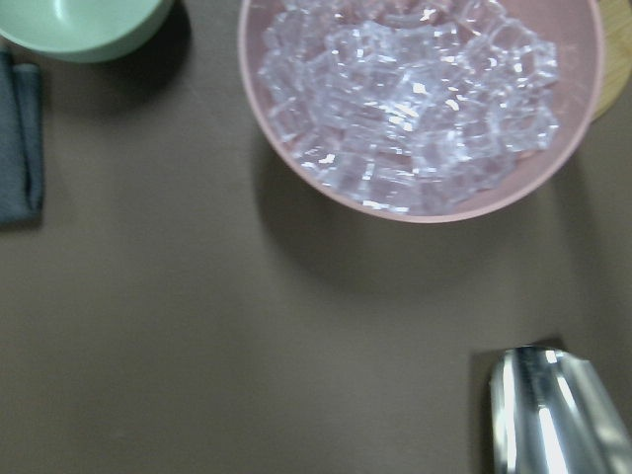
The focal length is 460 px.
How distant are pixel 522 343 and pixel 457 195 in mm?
131

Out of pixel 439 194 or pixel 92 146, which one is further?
pixel 92 146

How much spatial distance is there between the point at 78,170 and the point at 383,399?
10.78 inches

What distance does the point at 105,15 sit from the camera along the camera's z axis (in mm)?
343

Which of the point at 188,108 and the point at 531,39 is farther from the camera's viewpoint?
the point at 188,108

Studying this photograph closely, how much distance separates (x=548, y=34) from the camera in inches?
11.47

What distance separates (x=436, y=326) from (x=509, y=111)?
0.154m

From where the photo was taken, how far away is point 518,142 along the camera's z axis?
0.922ft

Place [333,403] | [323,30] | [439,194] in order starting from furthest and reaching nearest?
1. [333,403]
2. [323,30]
3. [439,194]

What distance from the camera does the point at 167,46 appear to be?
343 millimetres

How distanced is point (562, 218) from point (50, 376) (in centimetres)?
38.5

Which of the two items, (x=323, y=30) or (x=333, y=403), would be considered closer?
(x=323, y=30)

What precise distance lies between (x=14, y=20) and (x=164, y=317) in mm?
229

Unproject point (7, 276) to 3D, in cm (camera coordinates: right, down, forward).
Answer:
(-21.9, 2.9, 32.2)

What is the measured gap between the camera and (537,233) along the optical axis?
0.338m

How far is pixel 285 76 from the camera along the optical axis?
285mm

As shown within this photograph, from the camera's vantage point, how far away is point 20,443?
312 mm

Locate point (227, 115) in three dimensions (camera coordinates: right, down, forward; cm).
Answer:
(-6.7, -8.9, 33.9)

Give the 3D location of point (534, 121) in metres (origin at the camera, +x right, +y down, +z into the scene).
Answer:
(0.134, -0.070, 0.282)

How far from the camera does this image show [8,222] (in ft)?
1.067

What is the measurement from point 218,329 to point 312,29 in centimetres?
21.2

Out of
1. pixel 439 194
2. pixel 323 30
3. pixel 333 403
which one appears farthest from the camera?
pixel 333 403

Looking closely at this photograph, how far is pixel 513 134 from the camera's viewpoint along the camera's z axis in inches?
11.16
